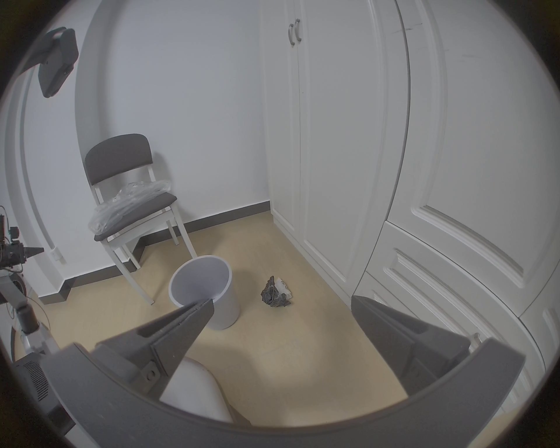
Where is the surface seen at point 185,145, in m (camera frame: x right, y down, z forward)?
(-0.617, -0.518, 0.822)

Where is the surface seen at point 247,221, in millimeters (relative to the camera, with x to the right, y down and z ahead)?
(-260, -19, 1210)

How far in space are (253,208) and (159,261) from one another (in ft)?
2.71

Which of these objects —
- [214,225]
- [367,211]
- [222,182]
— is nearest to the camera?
[367,211]

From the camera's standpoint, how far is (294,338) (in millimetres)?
482

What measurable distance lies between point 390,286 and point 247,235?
2.927 ft

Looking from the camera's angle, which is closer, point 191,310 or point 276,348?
point 191,310

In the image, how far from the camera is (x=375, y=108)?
24.7cm

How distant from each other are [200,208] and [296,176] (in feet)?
2.63

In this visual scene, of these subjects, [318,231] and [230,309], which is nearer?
[230,309]

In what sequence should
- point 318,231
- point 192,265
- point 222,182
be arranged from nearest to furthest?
point 192,265
point 318,231
point 222,182

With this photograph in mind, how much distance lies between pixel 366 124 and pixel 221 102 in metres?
0.95

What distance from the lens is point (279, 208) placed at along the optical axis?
37.50 inches

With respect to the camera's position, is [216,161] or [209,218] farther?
[209,218]

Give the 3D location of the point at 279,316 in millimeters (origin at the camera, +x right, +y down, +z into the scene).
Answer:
(-1, 381, 560)

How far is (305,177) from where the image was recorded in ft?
1.94

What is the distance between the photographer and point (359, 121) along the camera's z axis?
0.983 feet

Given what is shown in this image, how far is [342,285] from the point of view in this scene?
0.55 meters

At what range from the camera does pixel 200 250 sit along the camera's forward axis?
93.1 cm

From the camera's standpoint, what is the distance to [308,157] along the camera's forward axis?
534 mm

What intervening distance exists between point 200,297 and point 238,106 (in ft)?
3.77

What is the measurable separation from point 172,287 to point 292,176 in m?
0.67

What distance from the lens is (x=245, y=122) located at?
3.015ft
